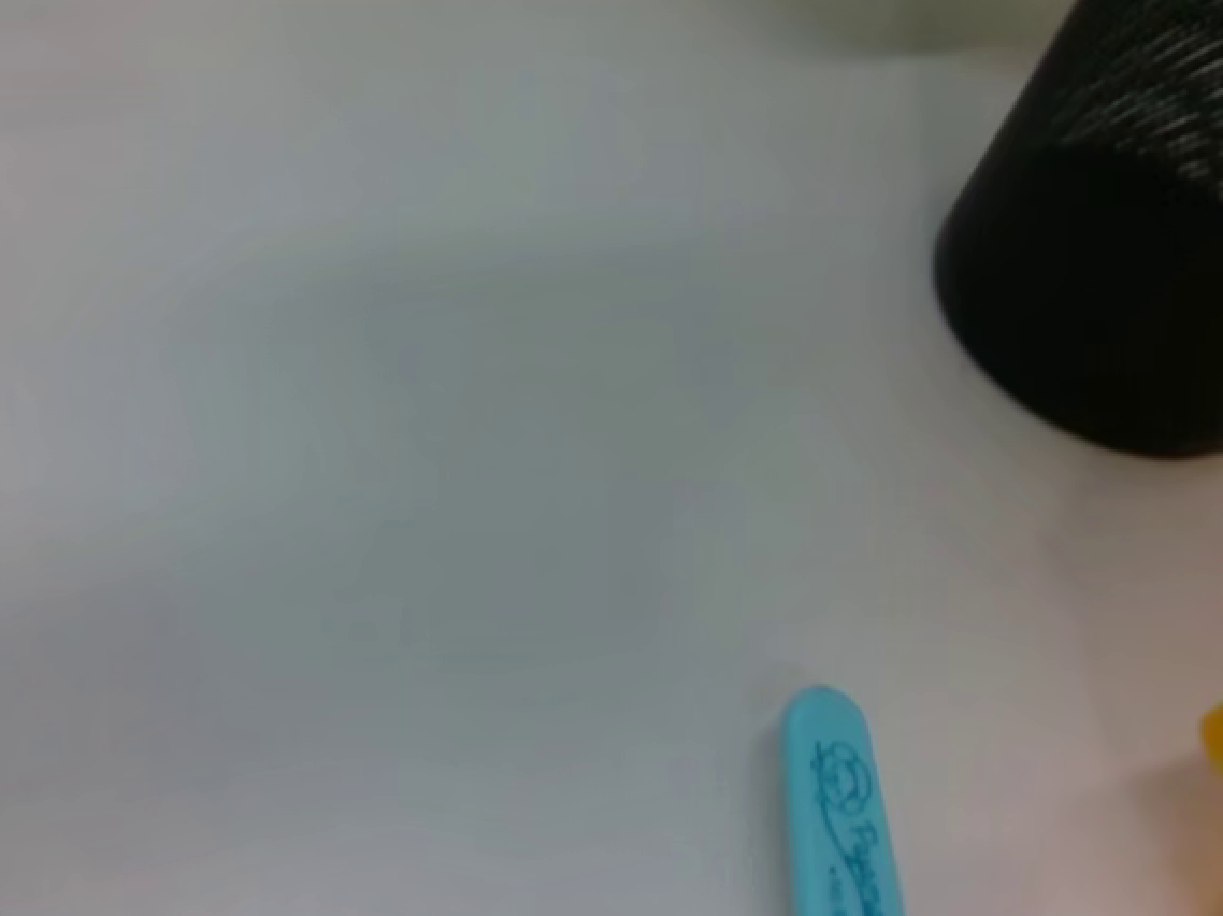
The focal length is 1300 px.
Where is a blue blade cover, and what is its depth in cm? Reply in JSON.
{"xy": [850, 835], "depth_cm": 19.5}
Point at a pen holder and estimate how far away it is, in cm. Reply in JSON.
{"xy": [1095, 252], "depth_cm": 23.4}
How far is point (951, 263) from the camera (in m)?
0.275
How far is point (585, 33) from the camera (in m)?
0.307
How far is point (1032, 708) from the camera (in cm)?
23.0
